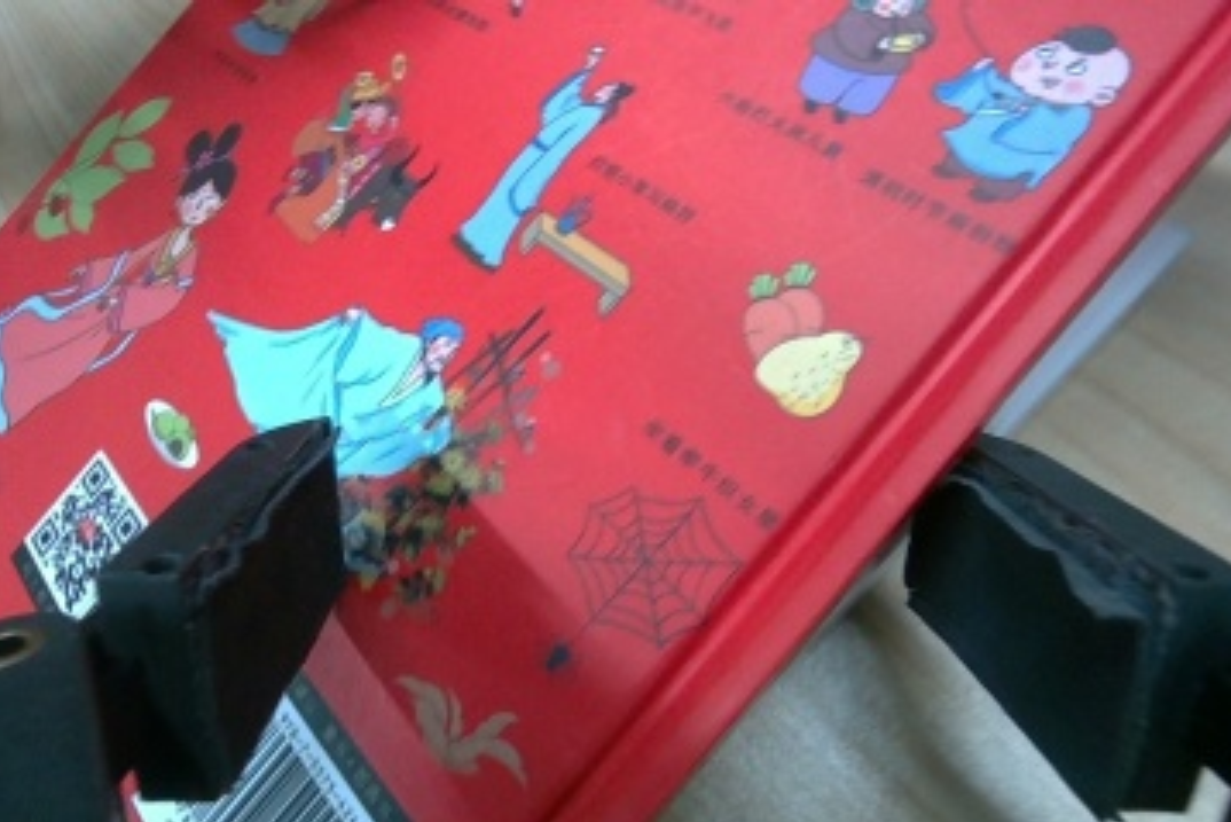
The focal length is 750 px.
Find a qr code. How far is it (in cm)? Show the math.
Position in the image: (91, 521)
Opposite edges: (44, 588), (129, 488)
Size in pixels = √((129 - 44)² + (588 - 488)²) = 131 px
Physical size ≈ 2.0 cm
Distance from the camera = focal length · physical size / size in pixels = 750 · 2.0 / 131 = 11.5 cm
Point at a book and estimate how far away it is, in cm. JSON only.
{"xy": [658, 256], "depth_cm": 9.4}
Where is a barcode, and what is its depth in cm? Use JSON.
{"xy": [293, 789], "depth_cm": 8.5}
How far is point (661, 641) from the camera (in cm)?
7.8
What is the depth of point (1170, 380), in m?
0.124
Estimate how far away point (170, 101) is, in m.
0.166
